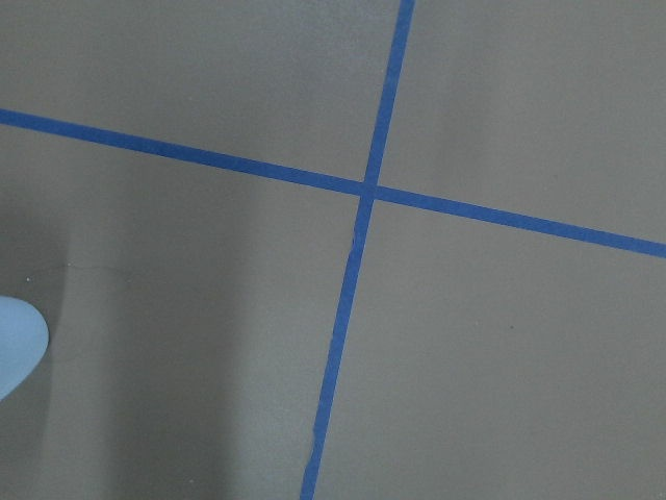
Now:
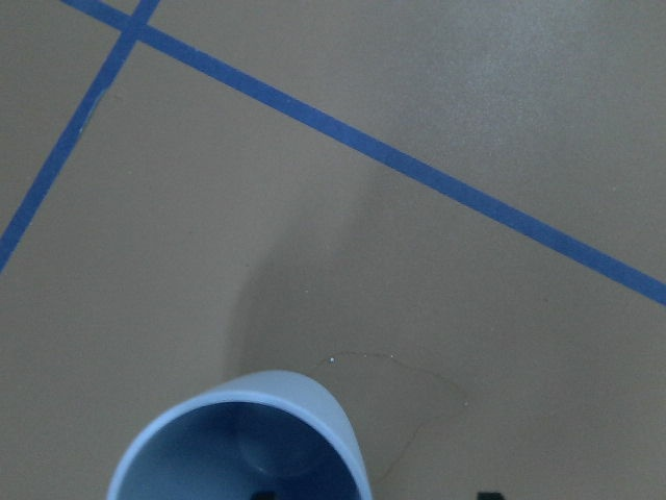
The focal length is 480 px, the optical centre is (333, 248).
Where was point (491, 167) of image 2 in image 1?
[96, 108]
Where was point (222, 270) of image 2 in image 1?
out of view
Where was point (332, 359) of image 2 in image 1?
[28, 279]
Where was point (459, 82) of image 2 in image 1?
[53, 50]
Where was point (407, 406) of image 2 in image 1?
[92, 295]
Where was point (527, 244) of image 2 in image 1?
[139, 157]
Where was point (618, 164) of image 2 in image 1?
[187, 80]
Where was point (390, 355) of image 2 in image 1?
[68, 264]
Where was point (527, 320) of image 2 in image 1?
[155, 211]
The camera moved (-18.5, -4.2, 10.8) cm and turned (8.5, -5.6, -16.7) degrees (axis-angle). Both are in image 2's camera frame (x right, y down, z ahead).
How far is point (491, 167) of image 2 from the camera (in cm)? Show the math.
Same point in image 1: (96, 108)
Lens distortion: small
Corrected for the turn = (96, 108) rotated by (-8.5, 5.6, 16.7) degrees = (195, 135)
Disparity in x = 195 − 491 = -296 px
Pixels from centre = 195 − 333 = -138 px
Depth = (focal length × move right − pixels from centre × move ahead) ÷ disparity = (480 × (-18.5) − (-138) × 10.8) ÷ (-296) = (-8880 − (-1490.4)) ÷ (-296) = -7389.6 ÷ (-296) = 25.0 cm
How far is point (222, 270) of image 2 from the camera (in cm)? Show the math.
Same point in image 1: out of view, so can't triangulate
Estimated depth ≈ 25.0 cm
